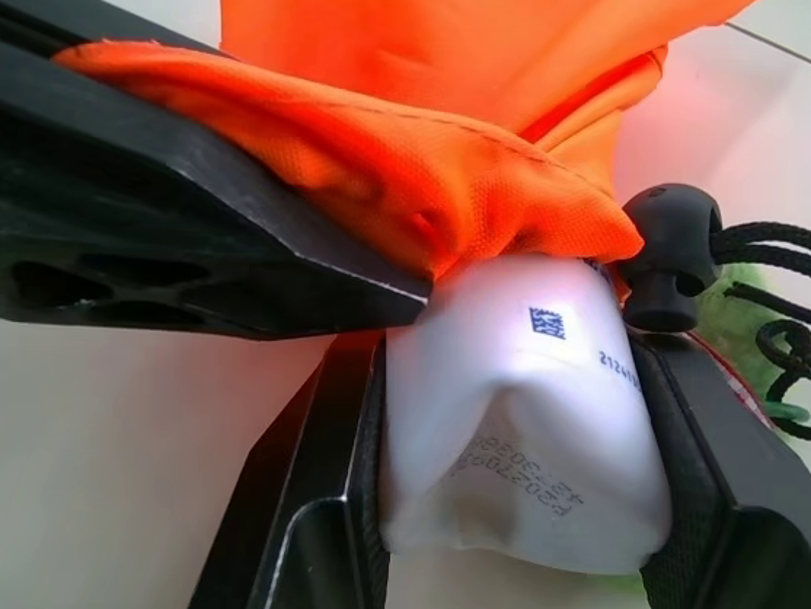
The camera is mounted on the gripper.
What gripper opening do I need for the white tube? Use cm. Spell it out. three centimetres
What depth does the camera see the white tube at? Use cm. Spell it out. six centimetres
